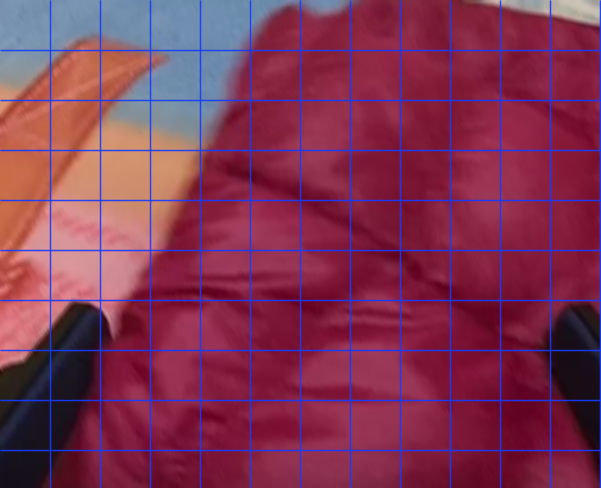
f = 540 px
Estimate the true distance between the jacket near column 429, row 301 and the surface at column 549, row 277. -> Approx. 3.1 cm
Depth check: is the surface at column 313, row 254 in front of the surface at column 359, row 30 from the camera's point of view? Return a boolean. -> True
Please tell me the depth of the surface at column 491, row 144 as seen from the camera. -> Approx. 12.2 cm
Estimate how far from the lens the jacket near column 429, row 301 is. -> Approx. 10.6 cm
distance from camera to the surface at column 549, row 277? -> Approx. 11.2 cm
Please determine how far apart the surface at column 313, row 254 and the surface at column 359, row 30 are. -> Approx. 7.2 cm
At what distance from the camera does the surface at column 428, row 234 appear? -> Approx. 11.0 cm
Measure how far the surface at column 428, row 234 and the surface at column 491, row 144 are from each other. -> Approx. 3.2 cm
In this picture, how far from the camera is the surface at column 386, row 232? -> Approx. 10.9 cm
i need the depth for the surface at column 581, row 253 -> Approx. 11.6 cm
